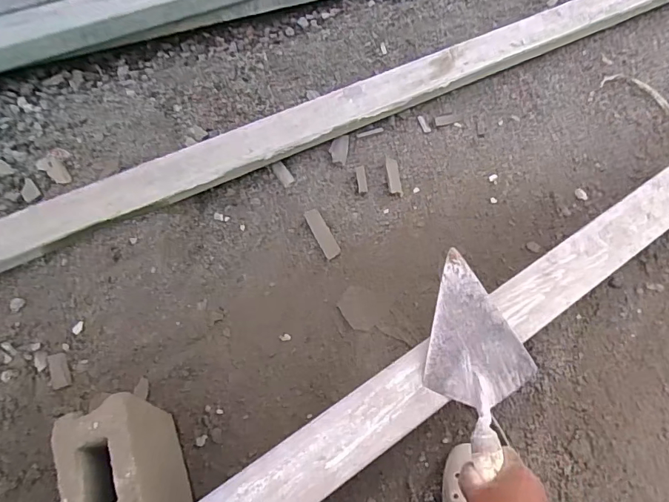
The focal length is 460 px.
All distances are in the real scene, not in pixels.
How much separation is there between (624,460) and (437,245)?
46.4 cm

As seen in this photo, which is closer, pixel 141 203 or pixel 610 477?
pixel 610 477

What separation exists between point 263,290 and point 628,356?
2.148 feet

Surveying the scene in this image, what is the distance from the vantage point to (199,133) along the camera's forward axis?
1.00 metres

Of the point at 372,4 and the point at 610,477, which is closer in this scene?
the point at 610,477

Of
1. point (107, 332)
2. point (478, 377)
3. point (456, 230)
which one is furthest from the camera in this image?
point (456, 230)

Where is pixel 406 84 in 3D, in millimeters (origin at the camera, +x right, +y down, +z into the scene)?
(155, -351, 981)

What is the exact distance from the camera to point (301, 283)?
0.85 meters

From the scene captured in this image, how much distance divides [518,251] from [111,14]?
0.92 metres

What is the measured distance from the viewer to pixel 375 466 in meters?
0.71

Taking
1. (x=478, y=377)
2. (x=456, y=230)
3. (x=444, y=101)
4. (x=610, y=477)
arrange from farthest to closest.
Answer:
(x=444, y=101), (x=456, y=230), (x=610, y=477), (x=478, y=377)

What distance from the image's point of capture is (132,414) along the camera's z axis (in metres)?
0.61

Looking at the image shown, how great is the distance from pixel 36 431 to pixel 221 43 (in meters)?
0.87

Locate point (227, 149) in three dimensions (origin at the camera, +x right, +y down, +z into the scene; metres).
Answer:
(-0.206, -0.196, 0.912)

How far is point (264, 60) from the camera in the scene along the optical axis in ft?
3.42

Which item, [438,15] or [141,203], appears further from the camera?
[438,15]

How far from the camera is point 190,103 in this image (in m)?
1.02

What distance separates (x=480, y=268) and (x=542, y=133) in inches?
15.51

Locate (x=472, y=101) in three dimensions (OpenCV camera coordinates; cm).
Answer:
(32.0, -34.4, 105.7)

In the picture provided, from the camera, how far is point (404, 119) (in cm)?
102.3

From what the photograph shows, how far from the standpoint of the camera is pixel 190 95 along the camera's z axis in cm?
102.0

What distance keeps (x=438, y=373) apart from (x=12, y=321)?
0.75 m

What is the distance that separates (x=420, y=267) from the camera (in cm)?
87.2
